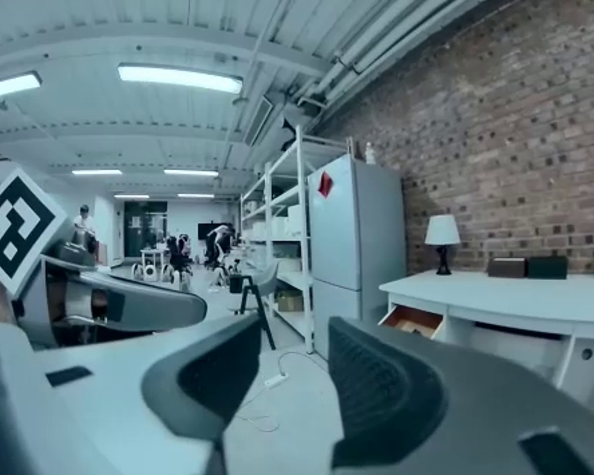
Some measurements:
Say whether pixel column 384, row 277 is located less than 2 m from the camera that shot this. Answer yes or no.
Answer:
yes
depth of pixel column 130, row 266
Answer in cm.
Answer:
That's 456.9 cm.
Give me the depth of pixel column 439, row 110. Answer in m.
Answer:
Depth: 1.125 m.
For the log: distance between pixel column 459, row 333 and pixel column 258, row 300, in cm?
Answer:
Just about 143.9 cm.
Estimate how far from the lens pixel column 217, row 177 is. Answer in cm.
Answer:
I'd say 467.4 cm.
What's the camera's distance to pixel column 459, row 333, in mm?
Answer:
I'd say 834 mm.
